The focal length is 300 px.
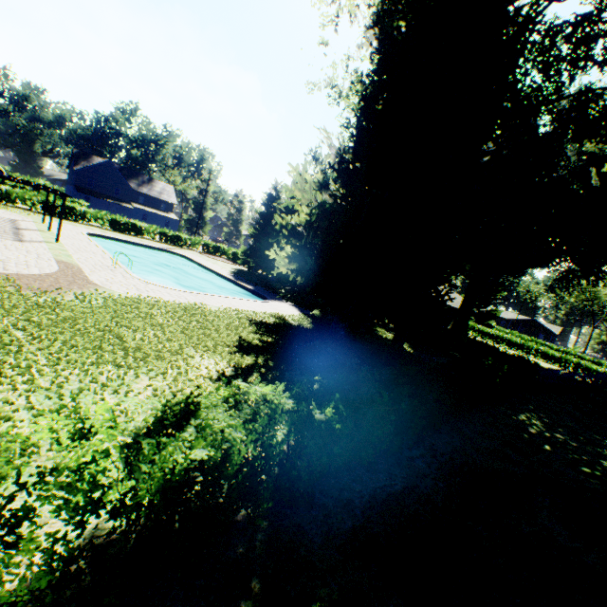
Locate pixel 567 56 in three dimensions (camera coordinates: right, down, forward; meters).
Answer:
(7.32, -6.84, 8.41)

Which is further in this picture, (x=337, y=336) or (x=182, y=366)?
(x=337, y=336)

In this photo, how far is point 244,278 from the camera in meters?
31.4

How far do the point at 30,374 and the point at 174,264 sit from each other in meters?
31.9

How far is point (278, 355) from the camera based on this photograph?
39.2 ft

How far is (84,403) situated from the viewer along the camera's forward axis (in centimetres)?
592

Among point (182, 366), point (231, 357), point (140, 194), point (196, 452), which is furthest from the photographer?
point (140, 194)

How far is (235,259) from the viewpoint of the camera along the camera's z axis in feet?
156

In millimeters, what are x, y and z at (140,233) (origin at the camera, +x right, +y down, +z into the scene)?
(-21471, -9202, 40062)

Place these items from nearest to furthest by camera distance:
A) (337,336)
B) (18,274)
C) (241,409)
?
(241,409) < (18,274) < (337,336)

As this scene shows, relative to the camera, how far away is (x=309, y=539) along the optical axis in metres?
4.57

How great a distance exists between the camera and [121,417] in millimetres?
5895

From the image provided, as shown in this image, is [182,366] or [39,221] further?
[39,221]

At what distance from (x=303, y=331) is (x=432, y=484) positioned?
1103 cm

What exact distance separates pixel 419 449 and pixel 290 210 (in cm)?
3083

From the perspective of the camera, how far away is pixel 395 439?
717cm

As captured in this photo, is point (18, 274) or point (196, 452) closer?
point (196, 452)

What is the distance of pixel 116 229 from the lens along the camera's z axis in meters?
38.2

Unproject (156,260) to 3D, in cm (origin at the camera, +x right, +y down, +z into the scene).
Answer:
(-1706, -503, 3534)

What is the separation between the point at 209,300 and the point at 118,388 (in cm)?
1104

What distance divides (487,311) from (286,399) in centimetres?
6887

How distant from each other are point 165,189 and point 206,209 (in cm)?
1511

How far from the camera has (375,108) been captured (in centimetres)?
1478
